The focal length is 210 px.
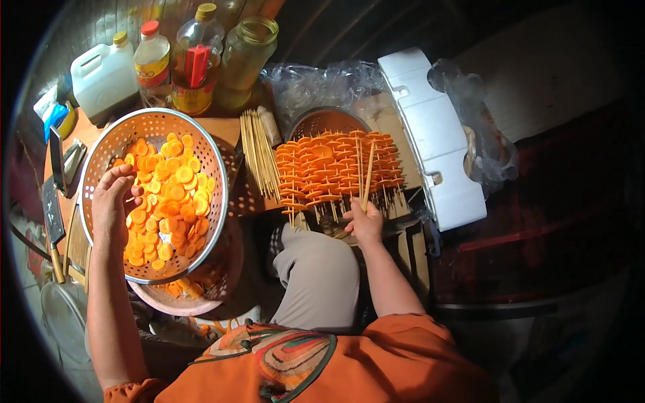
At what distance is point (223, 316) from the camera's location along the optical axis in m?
0.580

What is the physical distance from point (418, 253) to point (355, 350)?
0.695 meters

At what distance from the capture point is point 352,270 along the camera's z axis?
35.8cm

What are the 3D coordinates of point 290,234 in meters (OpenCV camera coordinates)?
(-0.094, 0.113, 0.558)

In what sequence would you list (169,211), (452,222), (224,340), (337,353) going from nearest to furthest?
(337,353) → (224,340) → (169,211) → (452,222)

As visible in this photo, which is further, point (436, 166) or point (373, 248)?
point (436, 166)

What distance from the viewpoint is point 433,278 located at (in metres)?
1.217

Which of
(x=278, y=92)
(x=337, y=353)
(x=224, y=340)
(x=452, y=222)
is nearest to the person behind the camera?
(x=337, y=353)

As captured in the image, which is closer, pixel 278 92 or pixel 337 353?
pixel 337 353

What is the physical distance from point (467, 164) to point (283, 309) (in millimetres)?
602

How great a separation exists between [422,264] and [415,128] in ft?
1.909

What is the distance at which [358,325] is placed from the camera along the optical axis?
0.416 meters

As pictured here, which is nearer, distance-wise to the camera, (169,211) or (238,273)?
(169,211)

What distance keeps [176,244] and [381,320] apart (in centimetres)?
43.4

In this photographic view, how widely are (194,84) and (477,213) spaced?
0.768 meters

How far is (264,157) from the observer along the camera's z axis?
0.510 m

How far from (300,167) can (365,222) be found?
8.15 inches

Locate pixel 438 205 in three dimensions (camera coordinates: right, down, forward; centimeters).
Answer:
(31.9, 3.4, 51.8)

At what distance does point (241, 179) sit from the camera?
473mm

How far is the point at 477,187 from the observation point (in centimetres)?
46.5

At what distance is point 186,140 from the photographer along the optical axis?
372 mm

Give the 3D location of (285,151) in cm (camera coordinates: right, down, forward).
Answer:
(-9.9, -10.6, 51.2)

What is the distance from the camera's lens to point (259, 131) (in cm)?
51.3
